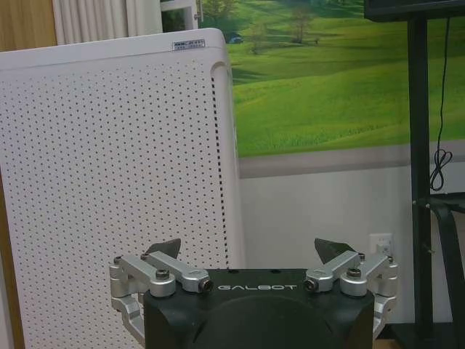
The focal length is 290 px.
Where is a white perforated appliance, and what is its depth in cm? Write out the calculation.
Location: (118, 155)
Edge pixels: (6, 206), (237, 181)
Size in pixels = sqrt((237 - 6)^2 + (206 - 181)^2) = 232 px
True size: about 54.4 cm
Distance from the camera = focal length * true size / size in pixels = 290 * 54.4 / 232 = 68.0 cm
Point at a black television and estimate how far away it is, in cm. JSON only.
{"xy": [378, 10], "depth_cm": 79.9}
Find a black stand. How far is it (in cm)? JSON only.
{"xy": [425, 334], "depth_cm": 100.5}
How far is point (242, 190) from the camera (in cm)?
113.7
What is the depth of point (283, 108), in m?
1.101
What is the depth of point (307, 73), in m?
1.081
